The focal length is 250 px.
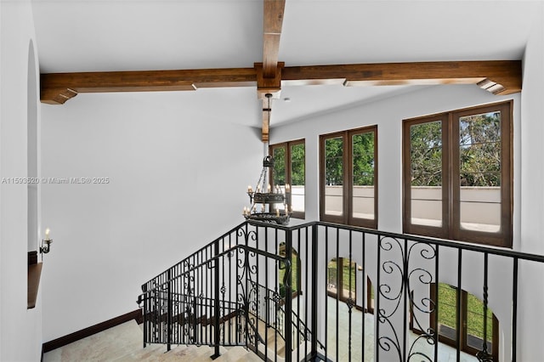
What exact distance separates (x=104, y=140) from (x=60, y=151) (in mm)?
597

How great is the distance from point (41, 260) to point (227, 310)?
11.9 feet

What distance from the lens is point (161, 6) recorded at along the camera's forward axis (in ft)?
6.72

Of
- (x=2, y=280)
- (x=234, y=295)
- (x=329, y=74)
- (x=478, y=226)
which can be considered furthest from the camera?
(x=234, y=295)

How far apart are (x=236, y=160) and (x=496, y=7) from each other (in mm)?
5027

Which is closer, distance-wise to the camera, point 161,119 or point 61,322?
point 61,322

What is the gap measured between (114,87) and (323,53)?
254 cm

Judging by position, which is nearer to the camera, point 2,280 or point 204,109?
point 2,280

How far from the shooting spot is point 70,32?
7.60 feet

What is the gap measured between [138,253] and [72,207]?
4.23 ft

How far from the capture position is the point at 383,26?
2264mm

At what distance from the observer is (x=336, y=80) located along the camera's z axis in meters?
2.96

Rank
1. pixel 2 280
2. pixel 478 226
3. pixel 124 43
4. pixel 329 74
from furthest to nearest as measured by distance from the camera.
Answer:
pixel 478 226, pixel 329 74, pixel 124 43, pixel 2 280

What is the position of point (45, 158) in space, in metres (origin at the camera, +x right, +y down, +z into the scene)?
(-3.28, -0.33, 3.56)

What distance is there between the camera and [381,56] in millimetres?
2750

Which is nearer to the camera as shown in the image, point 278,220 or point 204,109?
point 278,220

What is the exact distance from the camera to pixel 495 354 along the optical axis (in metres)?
3.79

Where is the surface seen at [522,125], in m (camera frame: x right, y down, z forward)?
(2.99, -0.67, 2.94)

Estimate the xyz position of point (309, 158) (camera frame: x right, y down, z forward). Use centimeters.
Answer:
(88, -52, 571)

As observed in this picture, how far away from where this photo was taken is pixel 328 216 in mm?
5383

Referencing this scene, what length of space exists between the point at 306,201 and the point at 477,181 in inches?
124

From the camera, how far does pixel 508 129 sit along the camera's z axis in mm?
3232

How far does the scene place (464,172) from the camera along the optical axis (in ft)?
12.0
